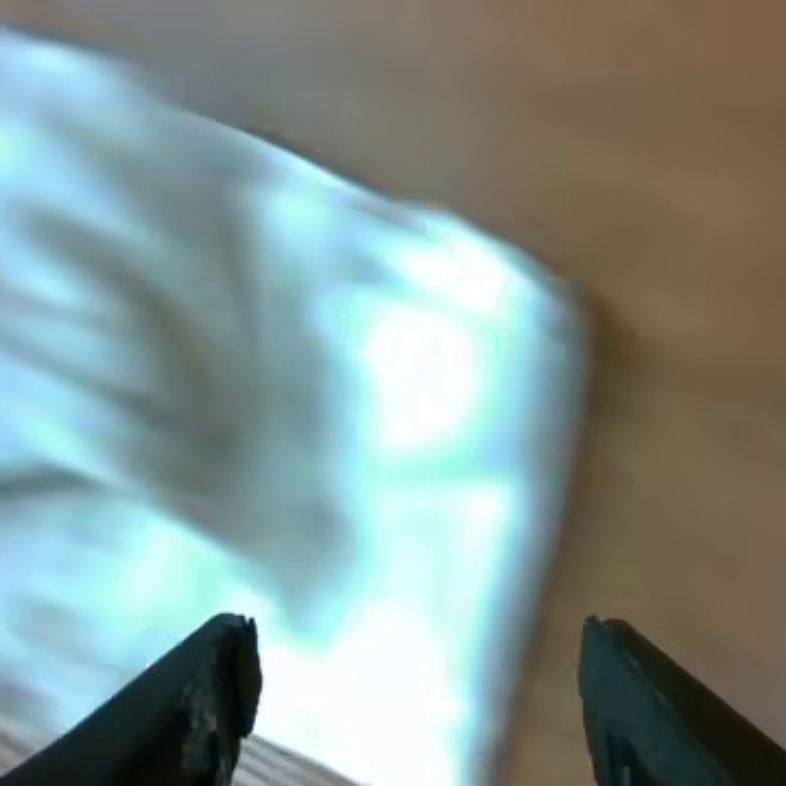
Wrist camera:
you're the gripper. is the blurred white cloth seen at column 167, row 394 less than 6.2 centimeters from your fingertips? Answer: No
